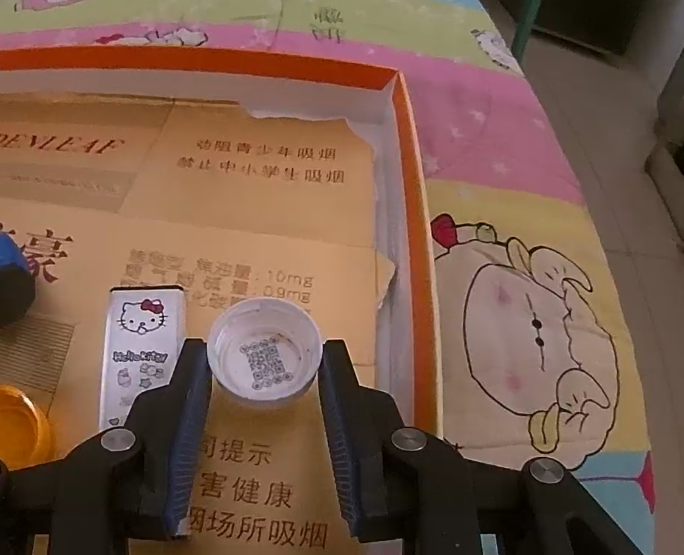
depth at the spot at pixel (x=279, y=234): 17.0 centimeters
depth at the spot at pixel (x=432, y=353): 12.2 centimeters
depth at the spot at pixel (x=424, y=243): 14.3 centimeters
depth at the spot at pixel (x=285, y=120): 21.0 centimeters
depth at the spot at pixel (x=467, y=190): 20.9 centimeters
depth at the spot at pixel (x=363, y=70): 19.9 centimeters
